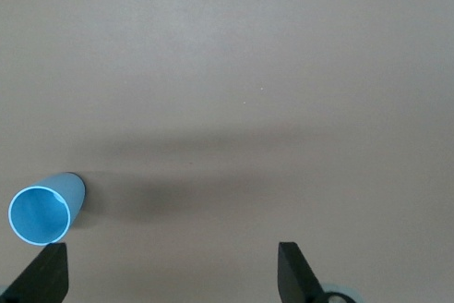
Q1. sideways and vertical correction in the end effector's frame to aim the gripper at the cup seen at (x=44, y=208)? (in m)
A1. left: 0.21; down: 0.11

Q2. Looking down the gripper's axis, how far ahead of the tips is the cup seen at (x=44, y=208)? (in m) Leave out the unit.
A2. 0.35

